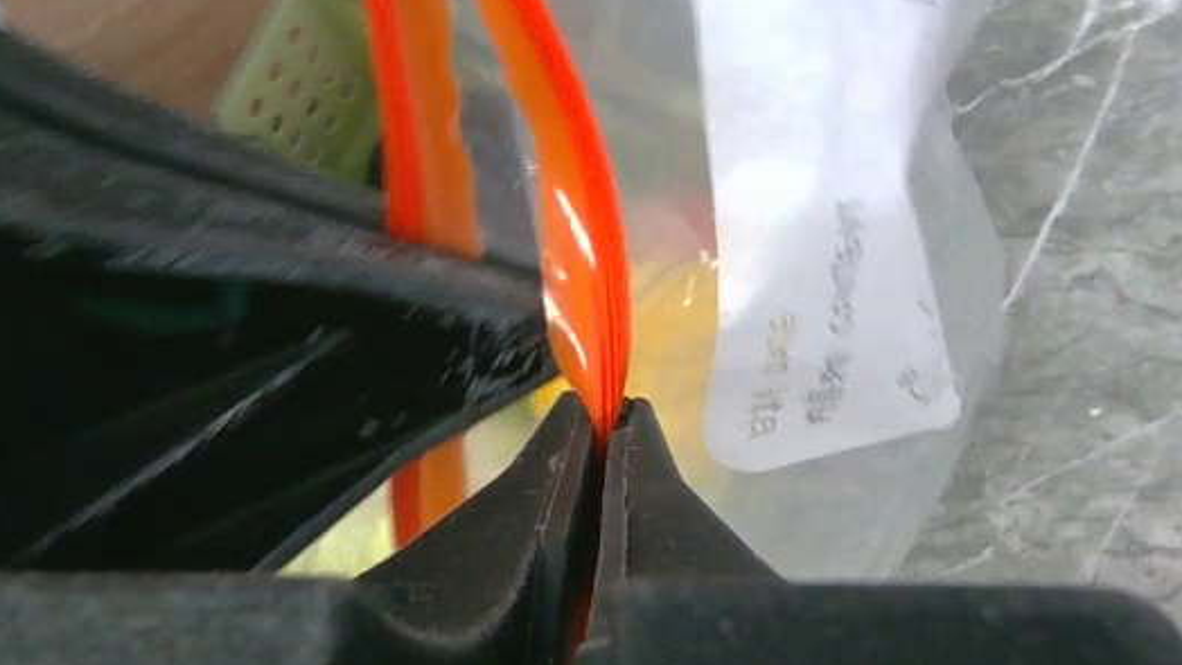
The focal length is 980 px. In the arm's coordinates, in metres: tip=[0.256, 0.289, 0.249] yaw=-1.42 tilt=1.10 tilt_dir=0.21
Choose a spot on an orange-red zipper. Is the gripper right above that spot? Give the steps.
Orange-red zipper: at (578, 231)
Spot straight below the gripper: (604, 416)
Error right in the picture: about 0.000 m
Error up in the picture: about 0.021 m
Picture right, in the arm's axes = (cos(yaw), sin(yaw)) = (cos(-1.42), sin(-1.42)) = (0.150, -0.989)
Picture up, in the arm's axes = (-sin(yaw), cos(yaw)) = (0.989, 0.150)
Move = error right * picture right + error up * picture up = 0.000 * (0.150, -0.989) + 0.021 * (0.989, 0.150) = (0.021, 0.003) m
Goal = tip + move = (0.256, 0.289) + (0.021, 0.003) = (0.277, 0.292) m
Length of the move = sqrt(0.021^2 + 0.003^2) = 0.021 m
Lined up (within 0.02 m)? 0.021 >= 0.02, so no
